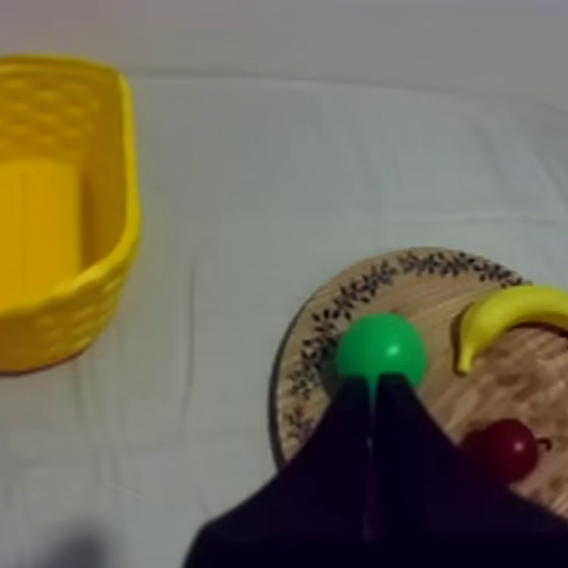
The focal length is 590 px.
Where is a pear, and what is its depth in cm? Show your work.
Location: (379, 349)
Endpoints: (335, 365), (422, 341)
Size in the image = sqrt((422 - 335)^2 + (365 - 341)^2) = 90 px
True size ≈ 6.7 cm
Distance = focal length * true size / size in the image = 590 * 6.7 / 90 = 43.9 cm
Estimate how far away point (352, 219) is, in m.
0.565
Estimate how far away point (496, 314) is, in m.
0.500
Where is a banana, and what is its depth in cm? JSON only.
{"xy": [523, 314], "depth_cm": 51.0}
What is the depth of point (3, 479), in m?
0.325
